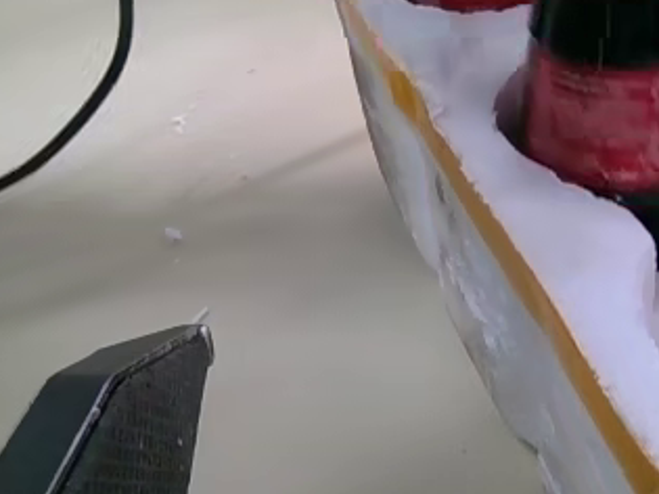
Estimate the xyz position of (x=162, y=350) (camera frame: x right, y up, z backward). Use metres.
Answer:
(-0.018, -0.011, -0.089)

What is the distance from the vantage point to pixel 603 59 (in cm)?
18.2

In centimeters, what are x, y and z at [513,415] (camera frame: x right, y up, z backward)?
(5.3, -4.8, -23.1)

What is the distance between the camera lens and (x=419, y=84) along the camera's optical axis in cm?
22.0

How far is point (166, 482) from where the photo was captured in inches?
3.32

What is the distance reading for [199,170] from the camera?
374 mm

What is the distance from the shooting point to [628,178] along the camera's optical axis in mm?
199

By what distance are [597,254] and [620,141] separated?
0.04 m

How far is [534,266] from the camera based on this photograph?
0.560 feet

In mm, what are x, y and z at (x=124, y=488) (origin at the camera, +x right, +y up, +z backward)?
(-18, -22, -73)

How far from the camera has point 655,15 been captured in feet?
0.57

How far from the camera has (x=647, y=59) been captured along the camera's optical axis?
0.18 m

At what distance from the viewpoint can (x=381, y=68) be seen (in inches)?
9.78

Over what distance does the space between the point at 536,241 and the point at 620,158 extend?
0.04 meters
